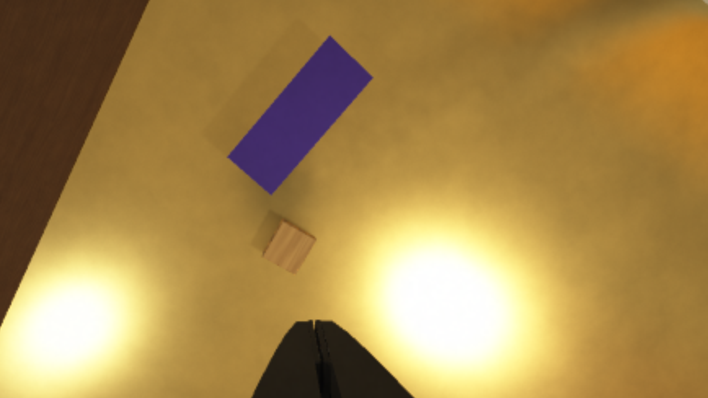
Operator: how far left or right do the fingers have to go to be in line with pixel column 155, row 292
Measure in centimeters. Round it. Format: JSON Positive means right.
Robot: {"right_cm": -13}
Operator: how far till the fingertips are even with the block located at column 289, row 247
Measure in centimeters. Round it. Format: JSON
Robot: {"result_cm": 20}
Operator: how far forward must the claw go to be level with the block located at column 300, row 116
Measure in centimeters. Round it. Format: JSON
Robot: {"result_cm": 18}
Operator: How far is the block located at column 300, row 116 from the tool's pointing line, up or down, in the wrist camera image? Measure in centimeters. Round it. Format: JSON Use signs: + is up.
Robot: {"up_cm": 10}
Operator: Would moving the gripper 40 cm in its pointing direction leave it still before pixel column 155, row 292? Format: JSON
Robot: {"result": false}
